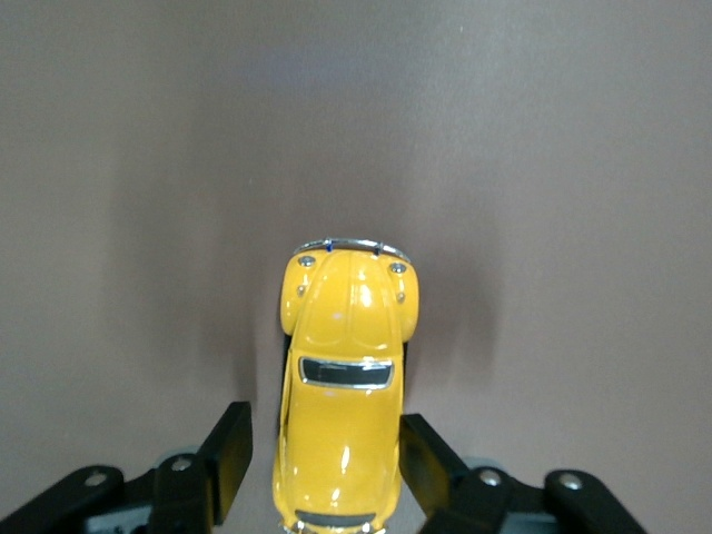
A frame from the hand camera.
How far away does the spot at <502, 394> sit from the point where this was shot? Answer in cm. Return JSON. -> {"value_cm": 15.6}
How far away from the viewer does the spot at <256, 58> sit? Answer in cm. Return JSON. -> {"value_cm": 14.8}
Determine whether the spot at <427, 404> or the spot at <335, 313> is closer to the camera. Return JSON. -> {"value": "spot at <335, 313>"}
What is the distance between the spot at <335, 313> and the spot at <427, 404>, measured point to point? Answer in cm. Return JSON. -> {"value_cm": 5.2}
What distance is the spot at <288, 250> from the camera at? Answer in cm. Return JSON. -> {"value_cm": 15.3}
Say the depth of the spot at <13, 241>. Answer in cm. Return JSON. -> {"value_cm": 15.2}
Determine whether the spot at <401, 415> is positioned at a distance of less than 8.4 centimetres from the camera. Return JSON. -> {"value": false}
